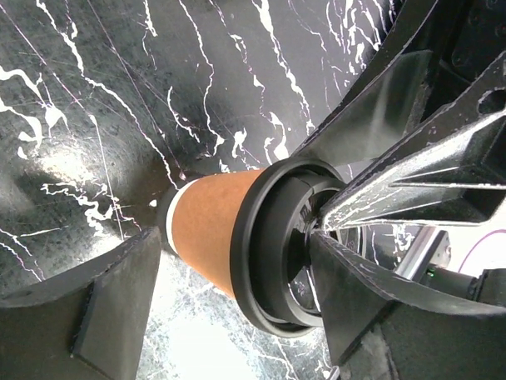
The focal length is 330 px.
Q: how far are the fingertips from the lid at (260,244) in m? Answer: 0.017 meters
